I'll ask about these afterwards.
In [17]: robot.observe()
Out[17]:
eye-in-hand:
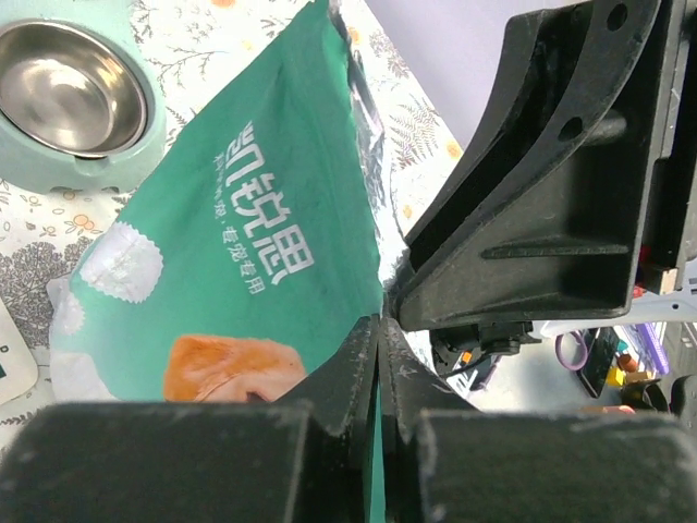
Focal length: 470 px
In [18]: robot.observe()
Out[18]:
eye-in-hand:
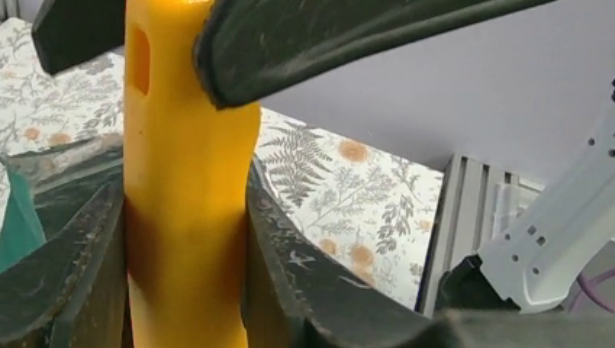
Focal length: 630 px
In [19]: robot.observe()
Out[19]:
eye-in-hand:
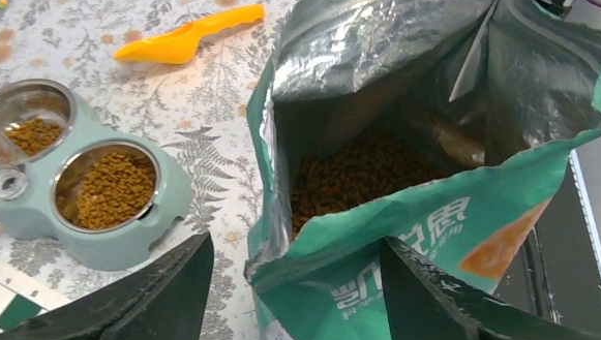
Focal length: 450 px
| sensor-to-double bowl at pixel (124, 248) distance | 0.472m. |
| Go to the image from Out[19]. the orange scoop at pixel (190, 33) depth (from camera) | 0.636m. |
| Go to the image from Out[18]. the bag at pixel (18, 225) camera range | 0.274m. |
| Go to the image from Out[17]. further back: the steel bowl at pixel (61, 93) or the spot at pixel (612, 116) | The steel bowl at pixel (61, 93). |
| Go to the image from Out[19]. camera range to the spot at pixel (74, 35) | 0.693m. |
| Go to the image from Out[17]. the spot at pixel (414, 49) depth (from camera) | 0.773m. |
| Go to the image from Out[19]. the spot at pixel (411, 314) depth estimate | 0.111m. |
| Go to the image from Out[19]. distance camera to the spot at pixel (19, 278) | 0.486m. |
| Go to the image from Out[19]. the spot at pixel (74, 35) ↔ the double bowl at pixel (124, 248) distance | 0.400m. |
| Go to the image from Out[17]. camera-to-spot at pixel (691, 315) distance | 0.419m. |
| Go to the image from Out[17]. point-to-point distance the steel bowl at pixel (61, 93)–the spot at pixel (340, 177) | 0.397m. |
